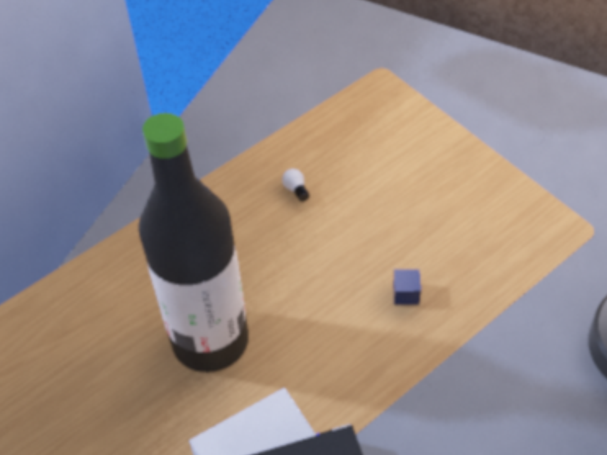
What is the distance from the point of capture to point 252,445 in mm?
694

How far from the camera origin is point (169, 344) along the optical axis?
3.106ft

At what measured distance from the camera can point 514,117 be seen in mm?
1118

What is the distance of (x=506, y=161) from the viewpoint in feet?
3.530

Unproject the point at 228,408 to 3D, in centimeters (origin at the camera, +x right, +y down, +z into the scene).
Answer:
(-7.0, 17.0, 90.2)

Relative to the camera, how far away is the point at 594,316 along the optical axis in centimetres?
91.1

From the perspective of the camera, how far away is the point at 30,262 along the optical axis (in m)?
1.523

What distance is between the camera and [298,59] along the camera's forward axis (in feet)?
3.896

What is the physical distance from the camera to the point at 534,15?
1208 millimetres

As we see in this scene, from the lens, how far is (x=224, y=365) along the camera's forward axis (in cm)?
92.3
